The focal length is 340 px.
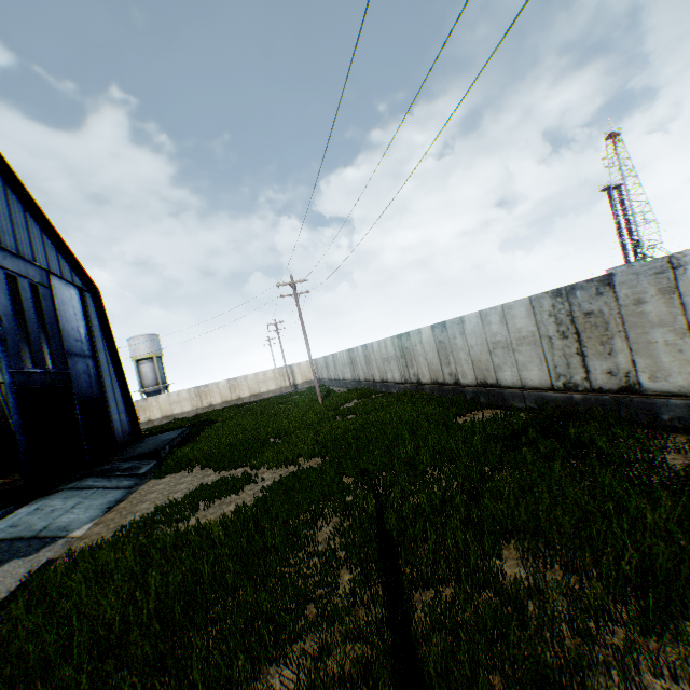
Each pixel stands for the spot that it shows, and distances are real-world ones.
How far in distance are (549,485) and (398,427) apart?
258 inches

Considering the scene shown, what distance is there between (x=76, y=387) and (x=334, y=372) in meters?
23.5

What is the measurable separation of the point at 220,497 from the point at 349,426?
6112mm

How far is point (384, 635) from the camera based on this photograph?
403 cm

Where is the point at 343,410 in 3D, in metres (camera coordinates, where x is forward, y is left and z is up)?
(19.17, 0.09, -3.62)

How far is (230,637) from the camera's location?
14.1 ft

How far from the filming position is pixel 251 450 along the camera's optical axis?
1462cm

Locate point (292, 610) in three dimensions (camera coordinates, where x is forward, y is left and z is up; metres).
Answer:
(4.75, 0.72, -3.66)

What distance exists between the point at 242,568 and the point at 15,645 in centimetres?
309

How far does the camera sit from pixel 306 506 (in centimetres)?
790

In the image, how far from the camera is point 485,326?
12711 mm

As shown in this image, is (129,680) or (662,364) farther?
(662,364)

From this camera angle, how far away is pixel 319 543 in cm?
648

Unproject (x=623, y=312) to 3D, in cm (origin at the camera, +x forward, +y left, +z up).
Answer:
(805, -650, 77)

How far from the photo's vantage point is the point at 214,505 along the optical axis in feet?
32.6

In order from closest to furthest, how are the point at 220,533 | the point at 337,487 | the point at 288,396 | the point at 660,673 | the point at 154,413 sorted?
the point at 660,673
the point at 220,533
the point at 337,487
the point at 288,396
the point at 154,413

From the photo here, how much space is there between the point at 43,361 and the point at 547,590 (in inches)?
790

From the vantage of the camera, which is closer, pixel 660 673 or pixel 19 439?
pixel 660 673

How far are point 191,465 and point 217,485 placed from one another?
16.8 feet

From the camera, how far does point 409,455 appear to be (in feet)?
30.7

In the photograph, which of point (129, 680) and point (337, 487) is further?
point (337, 487)

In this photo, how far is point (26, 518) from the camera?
10875 mm

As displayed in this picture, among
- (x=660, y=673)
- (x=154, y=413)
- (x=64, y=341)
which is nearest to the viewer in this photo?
(x=660, y=673)
